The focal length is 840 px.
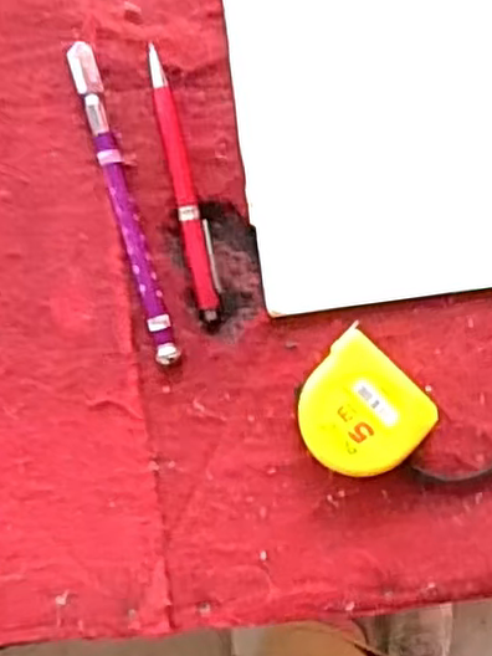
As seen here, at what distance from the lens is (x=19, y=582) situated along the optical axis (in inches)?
18.95

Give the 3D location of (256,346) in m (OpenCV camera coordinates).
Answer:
(0.007, 0.012, 0.479)

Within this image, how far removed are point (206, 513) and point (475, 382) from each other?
6.75 inches

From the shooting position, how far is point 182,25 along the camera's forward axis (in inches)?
18.92

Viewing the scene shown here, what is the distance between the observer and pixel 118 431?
18.79 inches

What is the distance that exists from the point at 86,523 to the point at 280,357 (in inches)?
5.83

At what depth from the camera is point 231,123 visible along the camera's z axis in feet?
1.570

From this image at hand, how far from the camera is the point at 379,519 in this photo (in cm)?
47.1

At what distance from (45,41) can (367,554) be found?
33.1 cm

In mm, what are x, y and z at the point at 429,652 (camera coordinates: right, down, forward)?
(282, 499, 1213)

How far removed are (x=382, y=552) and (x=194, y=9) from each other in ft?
1.031

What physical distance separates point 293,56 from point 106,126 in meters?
0.106

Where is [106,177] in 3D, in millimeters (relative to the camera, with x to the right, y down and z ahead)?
(-73, -77, 470)

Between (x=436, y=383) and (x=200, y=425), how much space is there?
0.449 ft

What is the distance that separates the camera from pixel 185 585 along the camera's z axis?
18.79 inches

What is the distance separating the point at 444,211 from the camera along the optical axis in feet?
1.538

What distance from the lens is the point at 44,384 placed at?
1.584 feet

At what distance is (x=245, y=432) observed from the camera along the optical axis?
1.563 ft
